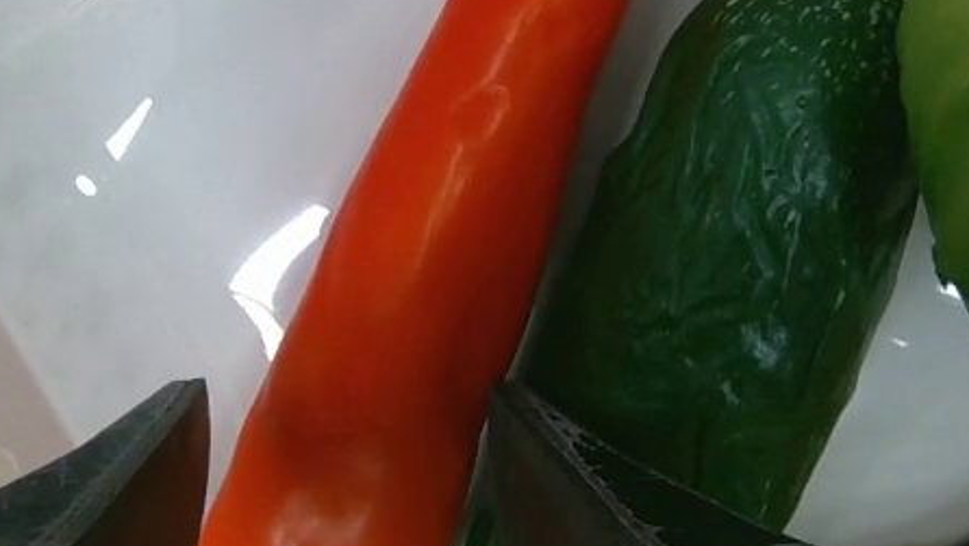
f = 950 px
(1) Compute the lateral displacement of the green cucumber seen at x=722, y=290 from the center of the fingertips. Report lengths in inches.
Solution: 1.9 in to the right
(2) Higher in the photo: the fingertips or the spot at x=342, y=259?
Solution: the spot at x=342, y=259
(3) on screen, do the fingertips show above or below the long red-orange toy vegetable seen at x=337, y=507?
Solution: above
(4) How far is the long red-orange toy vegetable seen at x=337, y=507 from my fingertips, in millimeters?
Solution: 15 mm
